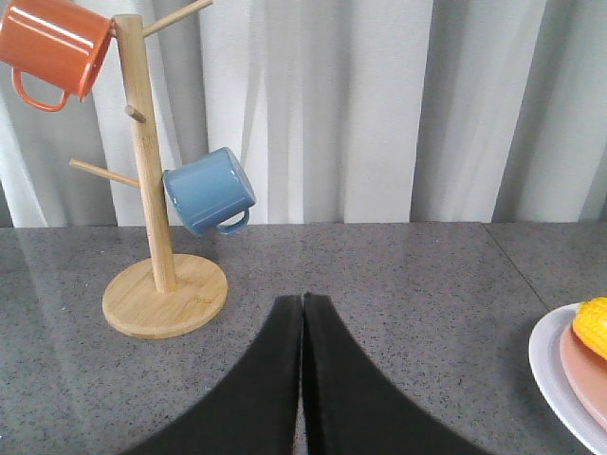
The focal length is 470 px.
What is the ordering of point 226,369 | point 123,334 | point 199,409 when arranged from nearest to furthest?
1. point 199,409
2. point 226,369
3. point 123,334

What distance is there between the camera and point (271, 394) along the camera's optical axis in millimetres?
71

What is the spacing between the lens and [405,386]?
16.82 inches

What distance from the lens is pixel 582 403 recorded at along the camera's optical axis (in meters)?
0.369

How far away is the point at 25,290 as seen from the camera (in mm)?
529

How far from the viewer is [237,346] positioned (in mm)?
465

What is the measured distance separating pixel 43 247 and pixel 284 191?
1.046 ft

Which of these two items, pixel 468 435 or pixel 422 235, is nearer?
pixel 468 435

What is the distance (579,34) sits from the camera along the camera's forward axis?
0.565m

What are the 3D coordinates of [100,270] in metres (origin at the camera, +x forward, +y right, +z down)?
(0.566, -0.241, 0.065)

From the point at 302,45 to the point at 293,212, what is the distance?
0.229m

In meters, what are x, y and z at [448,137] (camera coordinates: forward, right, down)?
(0.626, 0.197, -0.105)

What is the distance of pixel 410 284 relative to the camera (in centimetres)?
55.4

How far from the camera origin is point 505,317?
1.672 feet

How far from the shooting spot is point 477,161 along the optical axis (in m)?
0.630

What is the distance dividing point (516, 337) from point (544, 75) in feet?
1.110

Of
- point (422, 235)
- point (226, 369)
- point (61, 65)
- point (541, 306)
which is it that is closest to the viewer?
point (61, 65)

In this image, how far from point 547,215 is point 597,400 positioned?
381mm

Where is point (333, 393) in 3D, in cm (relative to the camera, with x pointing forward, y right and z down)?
(7.2, 0.5, 2.7)

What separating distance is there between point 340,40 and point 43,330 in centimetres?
45.6

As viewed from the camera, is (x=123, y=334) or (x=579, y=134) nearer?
(x=123, y=334)

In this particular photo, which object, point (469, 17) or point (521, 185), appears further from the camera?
point (521, 185)

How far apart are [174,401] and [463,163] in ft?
1.515
